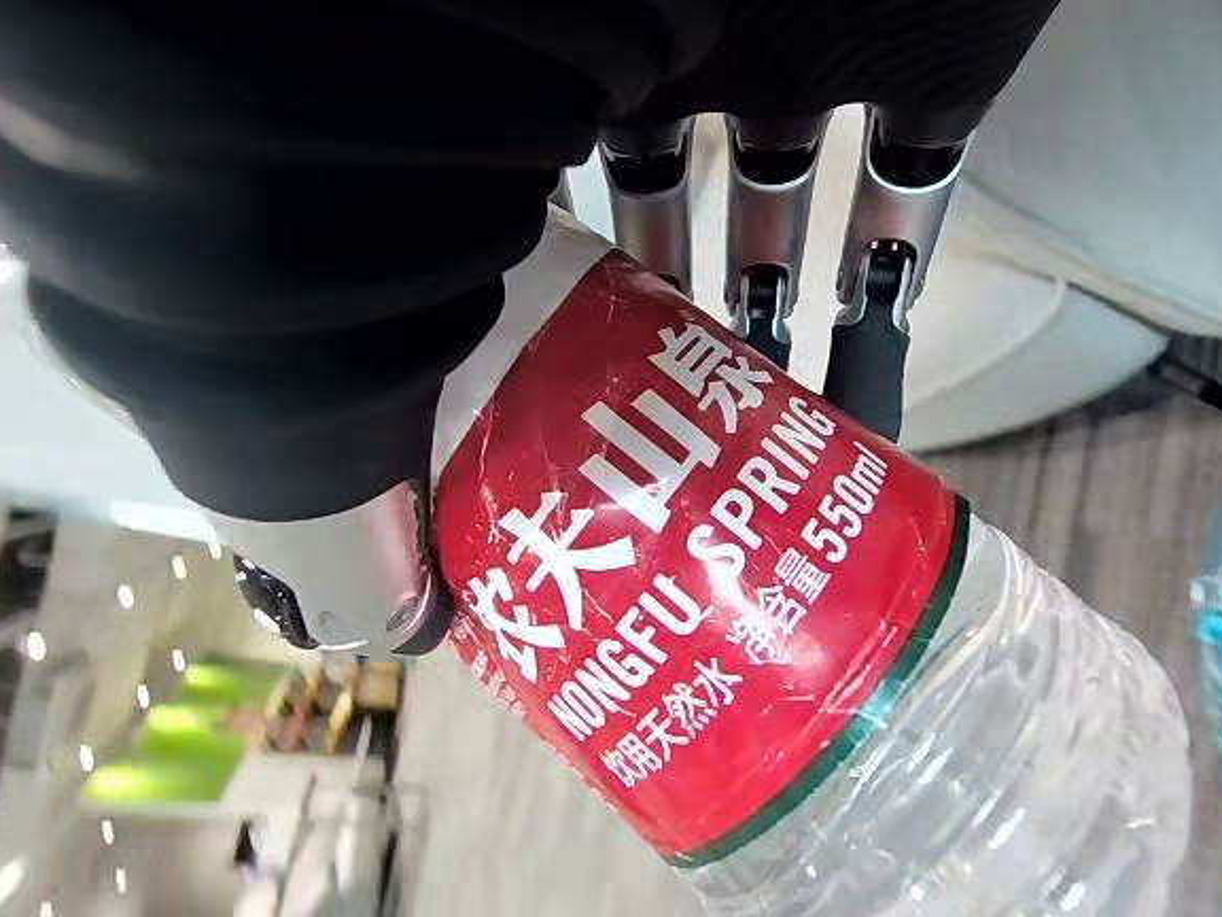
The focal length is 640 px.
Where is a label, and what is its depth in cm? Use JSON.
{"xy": [701, 572], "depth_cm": 8.2}
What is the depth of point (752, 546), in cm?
8.2
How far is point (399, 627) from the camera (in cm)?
9.3
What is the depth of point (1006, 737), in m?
0.083
